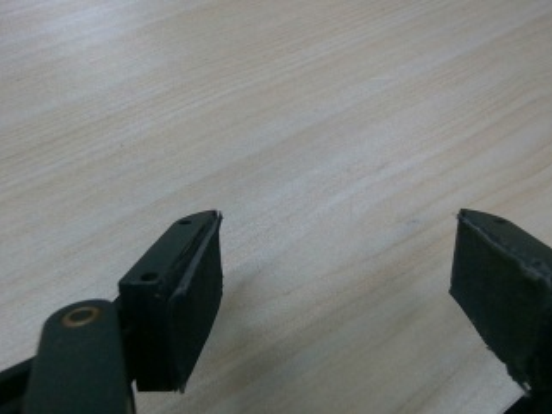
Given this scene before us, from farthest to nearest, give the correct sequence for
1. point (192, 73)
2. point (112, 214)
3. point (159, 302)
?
point (192, 73) → point (112, 214) → point (159, 302)

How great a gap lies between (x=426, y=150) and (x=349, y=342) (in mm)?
78

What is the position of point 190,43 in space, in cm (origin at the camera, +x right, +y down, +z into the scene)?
(-3.6, -6.9, 16.1)

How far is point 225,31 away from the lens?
0.540 ft

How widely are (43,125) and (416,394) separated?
15.4 cm

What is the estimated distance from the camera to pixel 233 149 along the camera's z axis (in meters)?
0.139

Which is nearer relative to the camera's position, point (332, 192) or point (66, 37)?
point (332, 192)

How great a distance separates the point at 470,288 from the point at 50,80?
163 mm

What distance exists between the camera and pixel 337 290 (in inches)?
4.58

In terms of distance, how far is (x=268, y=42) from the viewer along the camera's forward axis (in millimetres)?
163

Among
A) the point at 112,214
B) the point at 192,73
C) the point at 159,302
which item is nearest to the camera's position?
the point at 159,302

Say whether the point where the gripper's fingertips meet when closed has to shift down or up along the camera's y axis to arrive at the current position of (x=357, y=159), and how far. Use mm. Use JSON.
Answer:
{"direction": "up", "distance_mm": 25}

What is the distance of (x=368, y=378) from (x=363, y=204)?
56 millimetres

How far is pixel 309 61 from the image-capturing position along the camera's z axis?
158 mm

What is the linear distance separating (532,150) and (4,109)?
0.660ft

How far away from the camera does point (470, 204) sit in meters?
0.130

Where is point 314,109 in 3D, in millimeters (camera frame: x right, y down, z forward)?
(16, -38, 147)

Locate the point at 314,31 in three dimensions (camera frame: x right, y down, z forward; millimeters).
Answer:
(18, -78, 166)

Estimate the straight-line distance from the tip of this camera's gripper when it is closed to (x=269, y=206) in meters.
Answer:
0.028

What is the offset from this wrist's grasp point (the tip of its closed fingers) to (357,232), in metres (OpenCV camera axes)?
(0.008, 0.001, 0.013)

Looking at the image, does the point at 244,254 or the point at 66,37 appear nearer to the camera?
the point at 244,254

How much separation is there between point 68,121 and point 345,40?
0.117 metres

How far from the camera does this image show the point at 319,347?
0.109 m

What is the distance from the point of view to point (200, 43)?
6.35 inches

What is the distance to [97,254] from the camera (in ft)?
0.397

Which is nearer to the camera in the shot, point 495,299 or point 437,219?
point 495,299

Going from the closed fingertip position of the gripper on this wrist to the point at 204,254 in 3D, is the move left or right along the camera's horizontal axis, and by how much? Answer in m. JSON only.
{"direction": "left", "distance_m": 0.035}
